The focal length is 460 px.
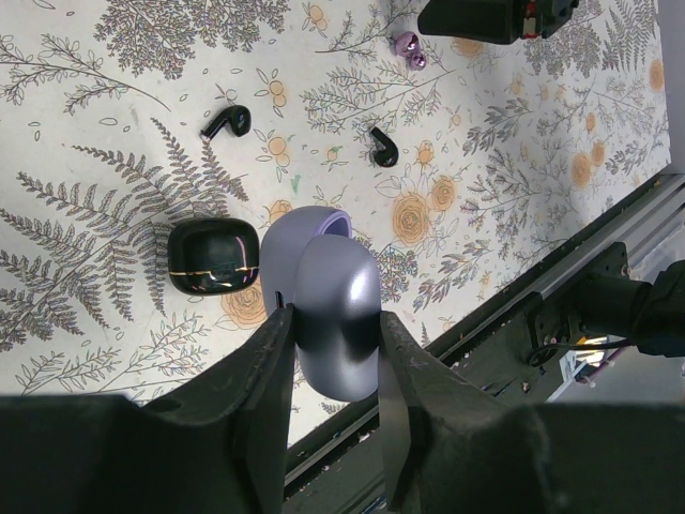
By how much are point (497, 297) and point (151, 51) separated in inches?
13.98

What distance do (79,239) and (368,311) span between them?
0.180m

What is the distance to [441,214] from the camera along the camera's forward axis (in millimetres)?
392

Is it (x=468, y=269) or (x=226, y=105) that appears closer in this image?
(x=226, y=105)

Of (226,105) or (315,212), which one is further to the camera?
(226,105)

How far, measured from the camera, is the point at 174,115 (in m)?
0.263

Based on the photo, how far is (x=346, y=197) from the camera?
1.099ft

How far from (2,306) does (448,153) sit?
12.89 inches

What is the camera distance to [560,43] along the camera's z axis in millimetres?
471

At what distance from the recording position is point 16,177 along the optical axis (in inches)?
8.79

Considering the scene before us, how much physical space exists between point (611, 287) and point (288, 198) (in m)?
0.374

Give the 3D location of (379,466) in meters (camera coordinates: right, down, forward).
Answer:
(0.030, 0.172, 0.374)

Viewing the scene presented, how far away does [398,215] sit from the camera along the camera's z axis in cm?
36.5

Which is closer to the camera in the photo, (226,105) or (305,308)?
(305,308)

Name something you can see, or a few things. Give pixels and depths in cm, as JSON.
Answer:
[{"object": "glossy black charging case", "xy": [213, 257], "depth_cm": 25.9}, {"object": "lavender case", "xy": [337, 305], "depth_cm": 13.4}]

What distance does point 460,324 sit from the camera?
0.420 metres

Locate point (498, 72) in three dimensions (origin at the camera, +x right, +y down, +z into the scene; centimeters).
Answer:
(14.2, -16.8, 41.9)

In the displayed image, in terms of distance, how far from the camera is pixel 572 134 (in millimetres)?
497
